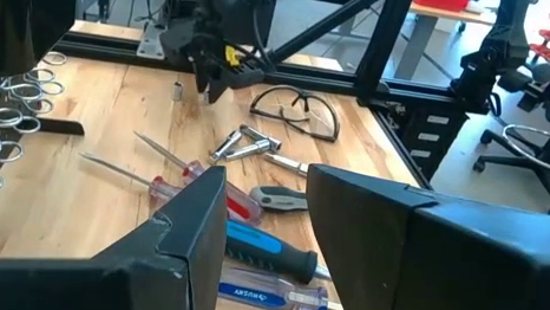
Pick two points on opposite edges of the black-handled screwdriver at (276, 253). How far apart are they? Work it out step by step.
Actual size ≈ 3.0 cm
Endpoints: (271, 271), (281, 241)
Size in pixels = √((281 - 271)² + (271 - 241)²) = 32 px
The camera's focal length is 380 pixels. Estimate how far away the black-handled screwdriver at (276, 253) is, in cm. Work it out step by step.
Distance from the camera = focal length × actual size / size in pixels = 380 × 3.0 / 32 = 35.6 cm
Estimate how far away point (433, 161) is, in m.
0.85
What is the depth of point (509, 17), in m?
0.71
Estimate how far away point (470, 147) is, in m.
2.32
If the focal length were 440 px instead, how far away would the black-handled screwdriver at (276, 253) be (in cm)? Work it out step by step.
Distance from the camera = focal length × actual size / size in pixels = 440 × 3.0 / 32 = 41.2 cm
